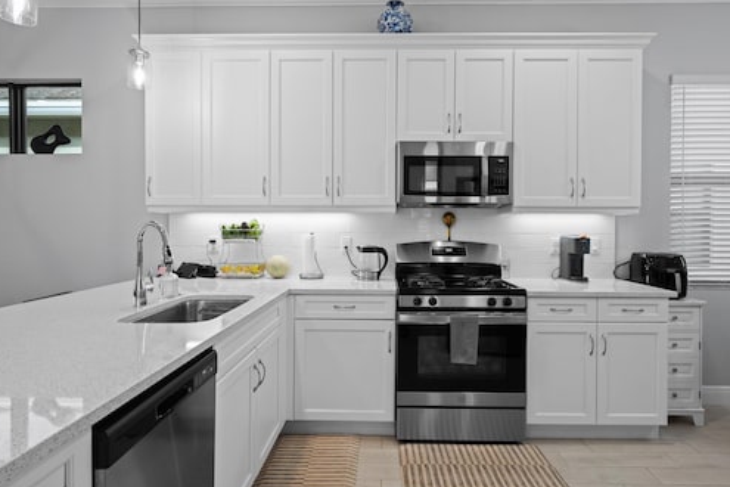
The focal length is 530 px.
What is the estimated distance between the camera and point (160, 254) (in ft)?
12.9

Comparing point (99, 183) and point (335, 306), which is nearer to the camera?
point (335, 306)

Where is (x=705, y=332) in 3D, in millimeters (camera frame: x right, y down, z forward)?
(2459, 642, 3782)

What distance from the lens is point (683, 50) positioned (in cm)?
370

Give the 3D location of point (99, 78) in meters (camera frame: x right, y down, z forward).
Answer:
(-1.91, -1.19, 3.85)

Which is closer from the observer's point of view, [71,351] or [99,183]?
[71,351]

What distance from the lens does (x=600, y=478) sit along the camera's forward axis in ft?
9.04

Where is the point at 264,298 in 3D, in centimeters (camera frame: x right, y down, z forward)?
(-50, 28, 270)

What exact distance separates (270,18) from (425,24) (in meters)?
1.12

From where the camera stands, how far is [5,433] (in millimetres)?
979

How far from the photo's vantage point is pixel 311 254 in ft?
12.0

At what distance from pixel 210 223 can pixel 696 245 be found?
3.51m

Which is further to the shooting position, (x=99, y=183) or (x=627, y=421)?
(x=99, y=183)

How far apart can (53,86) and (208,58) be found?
4.47 ft

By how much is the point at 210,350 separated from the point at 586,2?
3483 millimetres

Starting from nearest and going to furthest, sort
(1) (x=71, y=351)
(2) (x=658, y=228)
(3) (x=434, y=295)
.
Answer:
(1) (x=71, y=351) → (3) (x=434, y=295) → (2) (x=658, y=228)

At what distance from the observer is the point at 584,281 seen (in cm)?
353

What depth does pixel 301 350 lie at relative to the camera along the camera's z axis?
3.24 meters

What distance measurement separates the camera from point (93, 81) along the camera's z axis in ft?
12.6

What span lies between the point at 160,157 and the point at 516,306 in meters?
2.47

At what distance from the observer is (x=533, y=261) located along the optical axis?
12.3ft

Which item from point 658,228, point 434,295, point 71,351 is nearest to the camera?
point 71,351

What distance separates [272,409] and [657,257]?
265cm
